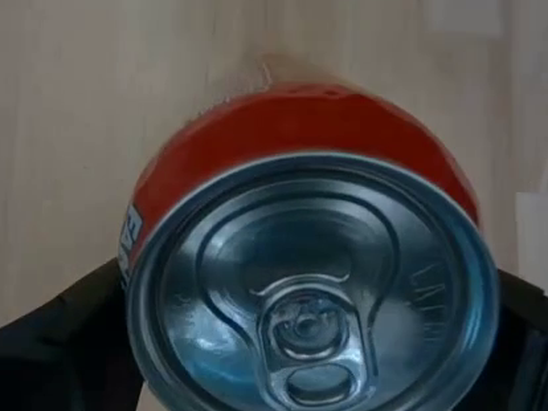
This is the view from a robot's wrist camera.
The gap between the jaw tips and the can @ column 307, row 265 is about 4.6 centimeters.
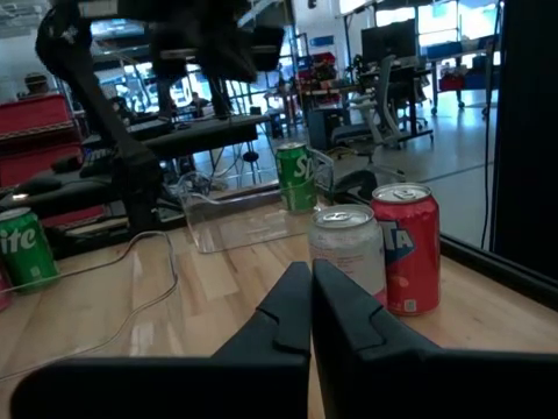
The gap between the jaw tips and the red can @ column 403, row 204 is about 26.0 centimeters.
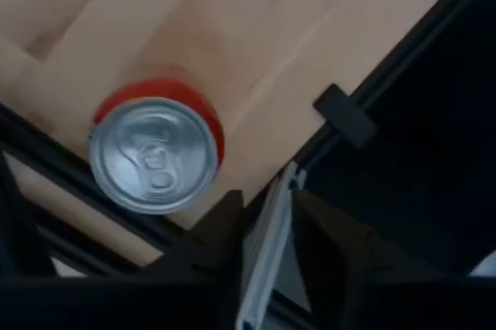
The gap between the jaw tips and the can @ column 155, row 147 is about 6.1 centimeters.
